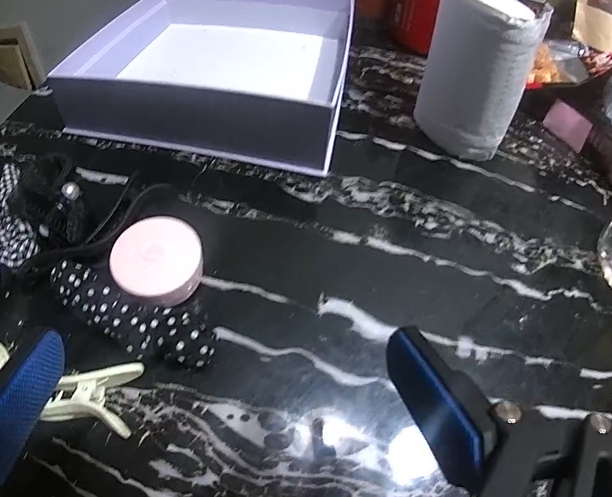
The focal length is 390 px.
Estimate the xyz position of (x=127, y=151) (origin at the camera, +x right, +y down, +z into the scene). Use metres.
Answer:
(-0.133, -0.073, 0.264)

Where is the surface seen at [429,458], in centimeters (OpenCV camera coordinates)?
(6.8, 10.6, 17.0)

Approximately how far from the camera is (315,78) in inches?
13.24

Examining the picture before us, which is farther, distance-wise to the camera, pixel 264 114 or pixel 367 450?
pixel 264 114

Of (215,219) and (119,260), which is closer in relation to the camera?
(119,260)

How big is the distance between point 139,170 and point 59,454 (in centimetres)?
19.7

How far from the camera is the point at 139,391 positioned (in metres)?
0.172

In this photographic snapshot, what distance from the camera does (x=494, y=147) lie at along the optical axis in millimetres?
287

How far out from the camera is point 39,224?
0.649ft

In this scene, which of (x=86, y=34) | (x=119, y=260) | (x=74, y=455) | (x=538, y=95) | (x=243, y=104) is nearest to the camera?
(x=74, y=455)

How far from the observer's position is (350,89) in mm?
336

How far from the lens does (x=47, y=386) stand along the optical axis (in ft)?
0.279

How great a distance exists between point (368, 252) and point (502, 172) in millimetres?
156

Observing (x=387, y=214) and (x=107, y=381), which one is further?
(x=387, y=214)

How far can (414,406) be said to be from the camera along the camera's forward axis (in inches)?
3.90

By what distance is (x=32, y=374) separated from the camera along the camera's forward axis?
77 mm

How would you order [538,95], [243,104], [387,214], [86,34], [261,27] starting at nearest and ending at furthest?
[243,104] → [387,214] → [538,95] → [261,27] → [86,34]

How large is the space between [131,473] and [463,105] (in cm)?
31.3

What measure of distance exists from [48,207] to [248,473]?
186mm

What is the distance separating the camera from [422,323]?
0.213 metres

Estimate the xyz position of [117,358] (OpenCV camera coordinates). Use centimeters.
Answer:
(-9.5, 6.0, 17.9)

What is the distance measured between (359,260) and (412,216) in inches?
2.16

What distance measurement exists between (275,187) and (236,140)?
1.67 inches
